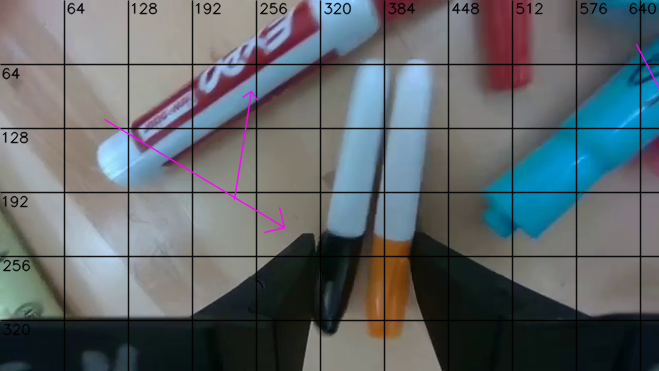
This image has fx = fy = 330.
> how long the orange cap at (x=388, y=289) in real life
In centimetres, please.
That's around 3.1 centimetres.
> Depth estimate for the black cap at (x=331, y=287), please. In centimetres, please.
Approximately 9.9 centimetres.
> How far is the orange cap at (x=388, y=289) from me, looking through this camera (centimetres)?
9.8 centimetres from the camera.
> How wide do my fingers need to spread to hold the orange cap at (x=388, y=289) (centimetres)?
1.2 centimetres
